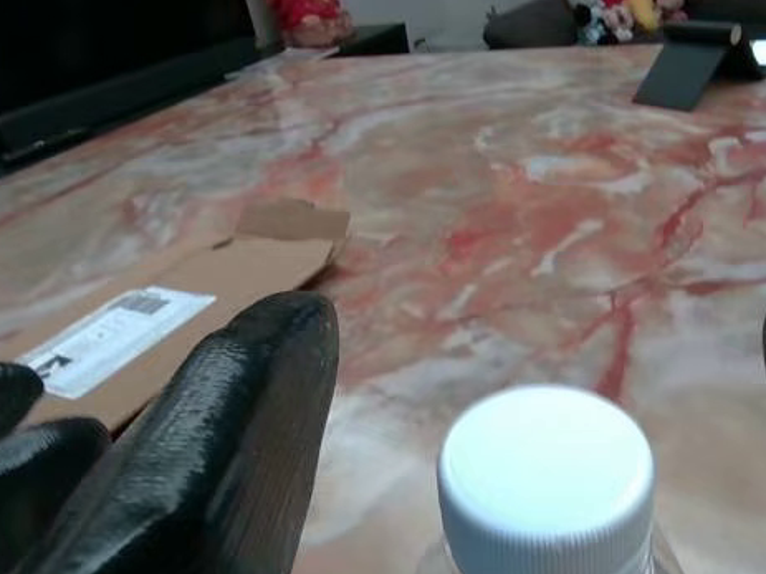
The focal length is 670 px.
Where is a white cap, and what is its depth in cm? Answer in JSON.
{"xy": [545, 468], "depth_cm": 8.9}
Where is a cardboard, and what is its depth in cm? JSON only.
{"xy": [280, 245], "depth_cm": 45.0}
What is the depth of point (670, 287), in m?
0.371
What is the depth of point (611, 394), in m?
0.305
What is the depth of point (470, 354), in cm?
34.5
